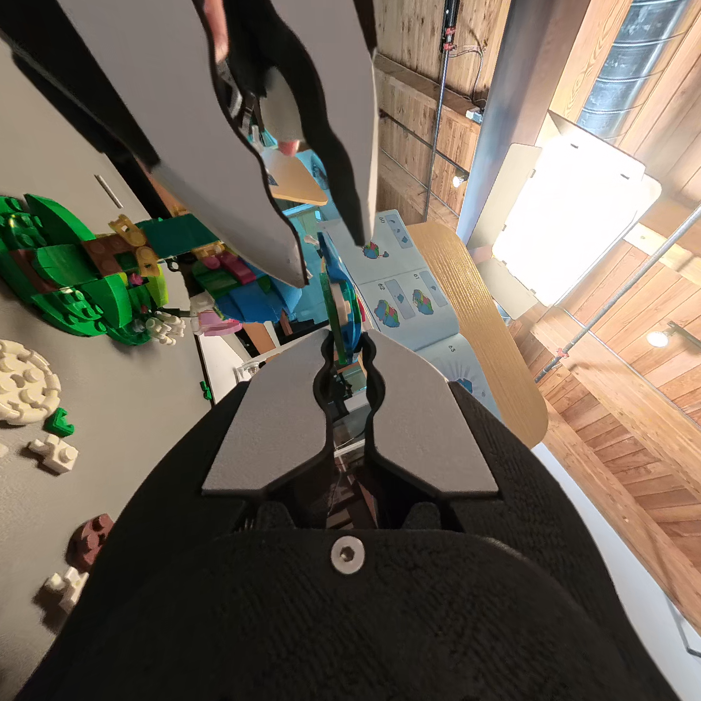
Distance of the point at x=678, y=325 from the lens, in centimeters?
218.3

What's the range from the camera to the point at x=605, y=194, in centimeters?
47.9

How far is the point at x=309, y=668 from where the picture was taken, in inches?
1.5

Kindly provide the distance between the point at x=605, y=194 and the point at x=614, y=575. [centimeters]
408.3

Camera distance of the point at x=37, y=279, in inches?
4.4

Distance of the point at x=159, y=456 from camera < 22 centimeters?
Yes.

